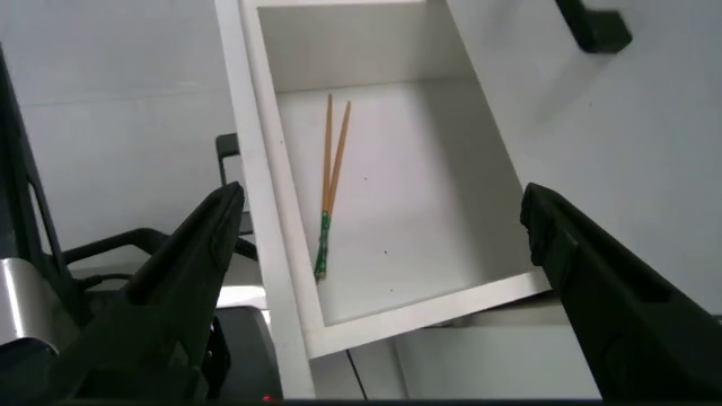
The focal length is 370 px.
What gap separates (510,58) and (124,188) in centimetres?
76.0

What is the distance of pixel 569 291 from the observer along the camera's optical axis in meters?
0.095

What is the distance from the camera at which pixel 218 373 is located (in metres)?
0.511

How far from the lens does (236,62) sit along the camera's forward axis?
0.277m

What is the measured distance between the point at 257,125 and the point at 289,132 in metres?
0.190

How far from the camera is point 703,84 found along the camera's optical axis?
0.156 metres

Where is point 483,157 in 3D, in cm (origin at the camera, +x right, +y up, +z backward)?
(15.2, 5.5, -44.4)

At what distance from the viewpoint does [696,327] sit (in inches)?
2.65

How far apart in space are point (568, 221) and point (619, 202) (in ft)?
0.446

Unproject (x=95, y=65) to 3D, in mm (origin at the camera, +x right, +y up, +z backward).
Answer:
(-589, 307, -817)

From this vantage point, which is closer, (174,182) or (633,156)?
(633,156)

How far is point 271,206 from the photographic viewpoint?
24.8 centimetres

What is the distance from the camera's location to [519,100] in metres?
0.261

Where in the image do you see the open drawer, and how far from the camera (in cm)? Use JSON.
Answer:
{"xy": [417, 226], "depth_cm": 40.9}

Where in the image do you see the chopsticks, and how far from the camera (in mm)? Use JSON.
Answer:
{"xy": [331, 186], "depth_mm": 423}

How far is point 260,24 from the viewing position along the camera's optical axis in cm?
33.3

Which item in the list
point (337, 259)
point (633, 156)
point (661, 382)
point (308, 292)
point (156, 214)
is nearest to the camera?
point (661, 382)

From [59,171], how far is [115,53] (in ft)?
0.983

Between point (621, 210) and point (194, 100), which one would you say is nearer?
point (621, 210)
